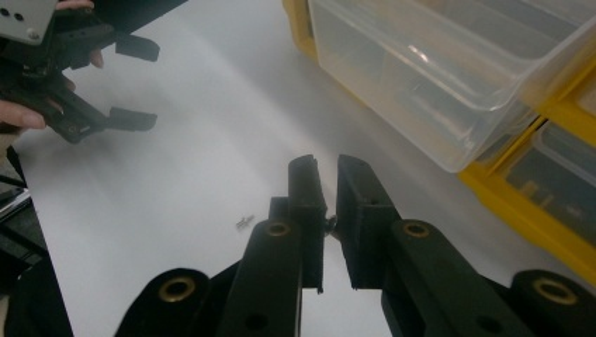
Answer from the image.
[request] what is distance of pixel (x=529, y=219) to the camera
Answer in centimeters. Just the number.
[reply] 23.2
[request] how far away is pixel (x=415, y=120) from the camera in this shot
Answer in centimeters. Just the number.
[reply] 15.6
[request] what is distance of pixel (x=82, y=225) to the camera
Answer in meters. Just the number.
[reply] 0.312
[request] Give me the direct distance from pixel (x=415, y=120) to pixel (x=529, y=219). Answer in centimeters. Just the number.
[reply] 15.3
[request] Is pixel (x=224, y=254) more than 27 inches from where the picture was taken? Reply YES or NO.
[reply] NO
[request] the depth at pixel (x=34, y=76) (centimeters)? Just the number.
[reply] 24.5
